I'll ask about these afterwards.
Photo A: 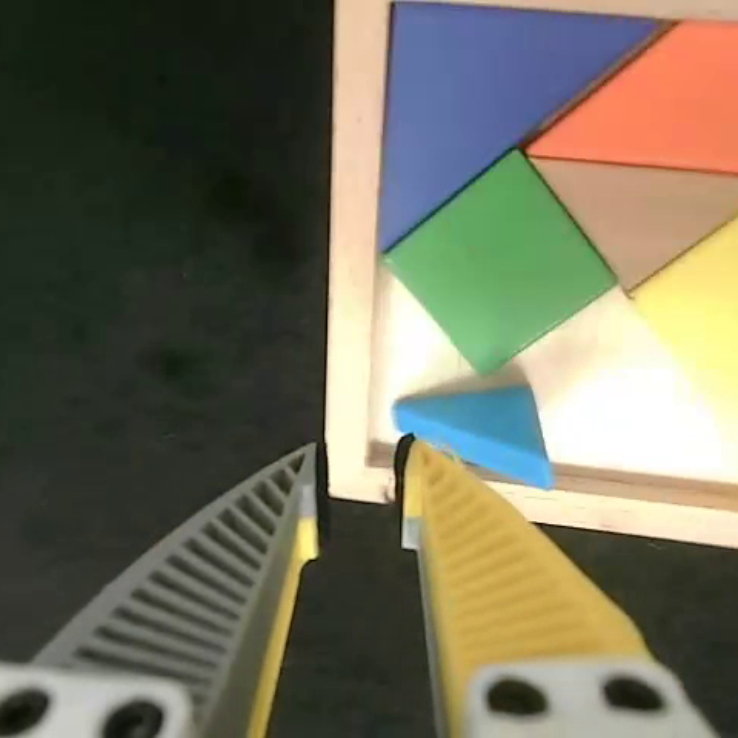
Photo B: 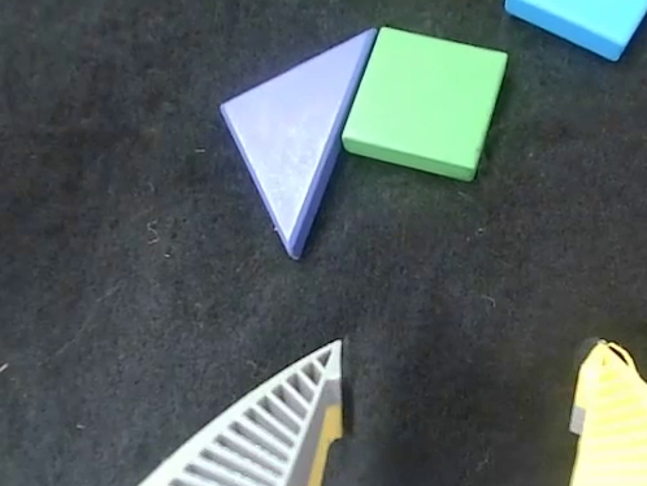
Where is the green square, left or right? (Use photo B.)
right
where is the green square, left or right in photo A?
right
